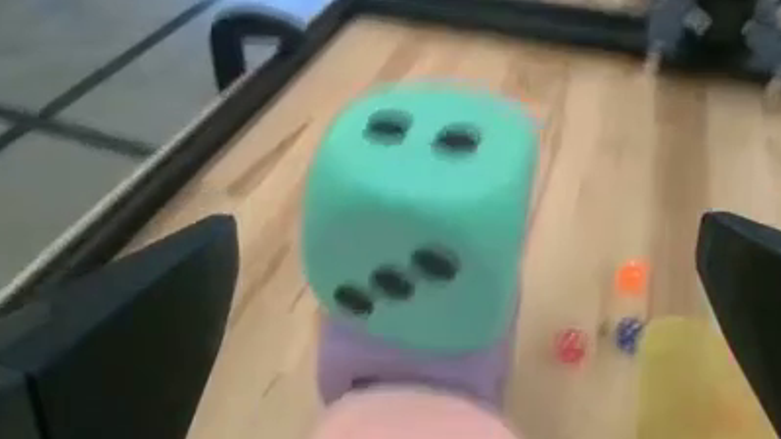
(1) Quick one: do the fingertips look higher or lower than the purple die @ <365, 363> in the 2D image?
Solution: Higher.
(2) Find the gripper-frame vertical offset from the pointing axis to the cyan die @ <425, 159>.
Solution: 3.4 centimeters down.
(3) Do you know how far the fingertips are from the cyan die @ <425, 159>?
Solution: 12.1 centimeters.
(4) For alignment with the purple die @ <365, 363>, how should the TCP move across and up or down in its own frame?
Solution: 3.3 centimeters to the left; 12.5 centimeters down.
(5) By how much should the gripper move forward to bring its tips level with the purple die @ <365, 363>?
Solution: 11.5 centimeters.
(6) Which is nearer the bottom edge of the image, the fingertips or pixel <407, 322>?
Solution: Pixel <407, 322>.
